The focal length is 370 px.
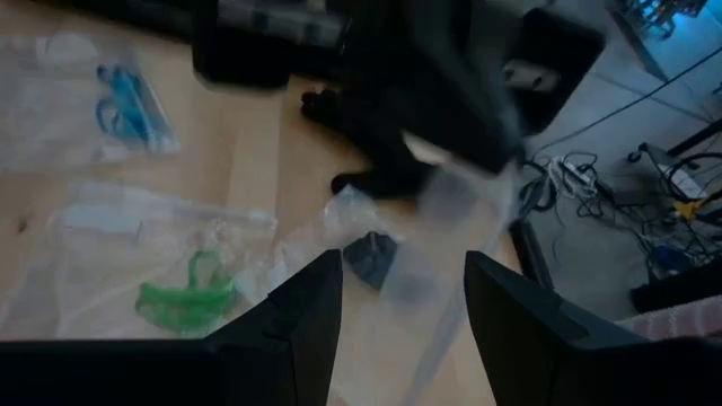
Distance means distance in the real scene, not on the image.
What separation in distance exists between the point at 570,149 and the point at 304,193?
2.21 meters

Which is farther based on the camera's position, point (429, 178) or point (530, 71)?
point (429, 178)

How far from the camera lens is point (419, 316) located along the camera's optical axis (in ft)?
1.15

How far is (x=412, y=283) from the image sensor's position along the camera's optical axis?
1.182ft

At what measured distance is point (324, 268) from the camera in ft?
0.30

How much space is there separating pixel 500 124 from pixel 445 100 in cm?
2.2

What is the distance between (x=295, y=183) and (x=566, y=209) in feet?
6.02

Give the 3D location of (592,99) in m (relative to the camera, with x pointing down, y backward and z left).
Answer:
(-0.763, -2.661, -1.670)

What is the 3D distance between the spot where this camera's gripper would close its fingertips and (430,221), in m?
0.31

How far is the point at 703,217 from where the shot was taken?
214.8 cm

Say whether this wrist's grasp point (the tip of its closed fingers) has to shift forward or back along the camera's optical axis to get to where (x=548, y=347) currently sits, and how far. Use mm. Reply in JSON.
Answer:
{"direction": "back", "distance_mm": 47}

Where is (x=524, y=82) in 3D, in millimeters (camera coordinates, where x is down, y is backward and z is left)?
(-63, -191, -84)

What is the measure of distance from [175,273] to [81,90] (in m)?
0.19

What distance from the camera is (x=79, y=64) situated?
33.6cm

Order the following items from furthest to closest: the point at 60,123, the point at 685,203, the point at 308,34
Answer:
the point at 685,203, the point at 60,123, the point at 308,34

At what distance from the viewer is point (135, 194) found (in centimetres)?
29.7

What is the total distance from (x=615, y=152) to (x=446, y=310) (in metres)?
2.57

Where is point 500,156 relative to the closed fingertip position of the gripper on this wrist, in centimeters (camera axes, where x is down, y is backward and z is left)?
(-3.3, -0.4, -3.2)

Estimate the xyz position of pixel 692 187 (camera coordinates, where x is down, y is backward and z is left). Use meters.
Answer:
(-0.092, -2.049, -1.848)

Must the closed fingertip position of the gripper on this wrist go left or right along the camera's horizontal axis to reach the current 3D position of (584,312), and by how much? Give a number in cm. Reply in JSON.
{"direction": "right", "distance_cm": 3.0}

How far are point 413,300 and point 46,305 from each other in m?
0.28

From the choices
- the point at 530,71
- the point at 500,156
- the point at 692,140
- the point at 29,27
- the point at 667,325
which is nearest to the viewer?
the point at 500,156

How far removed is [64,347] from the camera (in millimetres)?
36

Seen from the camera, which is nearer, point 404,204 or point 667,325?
point 404,204

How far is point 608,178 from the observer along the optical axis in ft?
7.07

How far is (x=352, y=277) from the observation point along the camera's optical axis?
1.116ft
